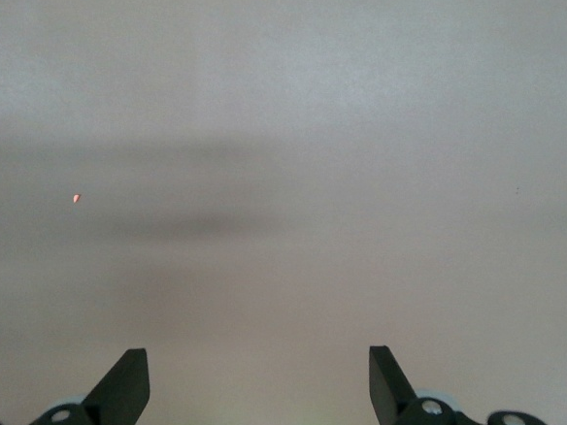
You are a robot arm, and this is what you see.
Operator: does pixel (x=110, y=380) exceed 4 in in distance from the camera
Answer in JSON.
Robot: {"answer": true}
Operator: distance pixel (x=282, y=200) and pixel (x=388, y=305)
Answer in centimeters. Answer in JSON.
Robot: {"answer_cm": 24.6}
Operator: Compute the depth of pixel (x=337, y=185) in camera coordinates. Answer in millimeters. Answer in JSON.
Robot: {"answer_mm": 553}
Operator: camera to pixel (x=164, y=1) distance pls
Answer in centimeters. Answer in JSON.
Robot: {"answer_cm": 48.5}
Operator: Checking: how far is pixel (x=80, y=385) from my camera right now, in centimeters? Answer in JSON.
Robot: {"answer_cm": 64.4}
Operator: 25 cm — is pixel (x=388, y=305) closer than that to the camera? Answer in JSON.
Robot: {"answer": false}
